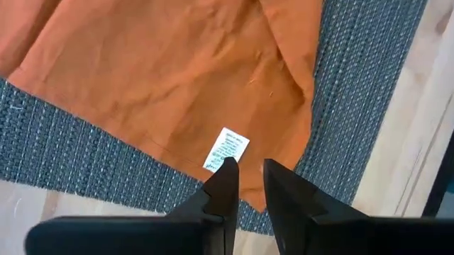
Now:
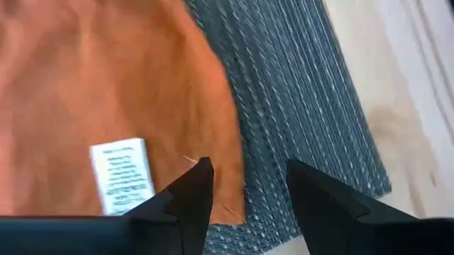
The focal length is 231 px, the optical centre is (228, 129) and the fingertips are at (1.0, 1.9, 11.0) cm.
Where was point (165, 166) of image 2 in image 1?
[247, 160]
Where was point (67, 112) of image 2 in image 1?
[226, 103]
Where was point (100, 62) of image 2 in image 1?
[257, 90]
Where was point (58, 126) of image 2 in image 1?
[217, 107]
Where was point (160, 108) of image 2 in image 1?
[267, 134]
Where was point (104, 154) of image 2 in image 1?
[226, 135]
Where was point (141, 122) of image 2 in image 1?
[254, 134]
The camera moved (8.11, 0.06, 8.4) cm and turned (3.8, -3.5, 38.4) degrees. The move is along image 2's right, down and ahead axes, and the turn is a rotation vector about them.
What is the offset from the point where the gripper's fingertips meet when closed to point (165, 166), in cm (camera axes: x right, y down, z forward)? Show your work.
Same point in image 1: (247, 160)
Lens distortion: small
With the camera's turn undone = (247, 160) rotated by (-3.8, 3.5, -38.4) degrees = (281, 151)
Disparity in x = 281 − 165 = 116 px
Pixels from centre = 281 − 228 = 53 px
Depth = (focal length × move right − pixels from centre × move ahead) ÷ disparity = (231 × 8.11 − 53 × 8.4) ÷ 116 = (1873.41 − 445.2) ÷ 116 = 1428.21 ÷ 116 = 12.3 cm
Right of the camera = (x − centre x) × depth ÷ focal length = (165 − 228) × 12.3 ÷ 231 = -3.4 cm
Down from the camera = (y − centre y) × depth ÷ focal length = (166 − 129) × 12.3 ÷ 231 = 2.0 cm
Offset = (right, down, depth) − fingertips = (-3.4, 2.0, 12.3) − (1.0, 1.9, 11.0) = (-4.4, 0.1, 1.3) cm
Would the fingertips close on that exact spot? maybe
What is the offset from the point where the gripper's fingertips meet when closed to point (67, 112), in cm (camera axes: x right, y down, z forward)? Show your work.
Same point in image 1: (226, 103)
Lens distortion: small
With the camera's turn undone = (226, 103) rotated by (-3.8, 3.5, -38.4) degrees = (228, 120)
Disparity in x = 228 − 67 = 161 px
Pixels from centre = 228 − 228 = 0 px
Depth = (focal length × move right − pixels from centre × move ahead) ÷ disparity = (231 × 8.11 − 0 × 8.4) ÷ 161 = (1873.41 − 0) ÷ 161 = 1873.41 ÷ 161 = 11.6 cm
Right of the camera = (x − centre x) × depth ÷ focal length = (67 − 228) × 11.6 ÷ 231 = -8.1 cm
Down from the camera = (y − centre y) × depth ÷ focal length = (112 − 129) × 11.6 ÷ 231 = -0.9 cm
Offset = (right, down, depth) − fingertips = (-8.1, -0.9, 11.6) − (1.0, 1.9, 11.0) = (-9.1, -2.8, 0.6) cm
Would the fingertips close on that exact spot? no
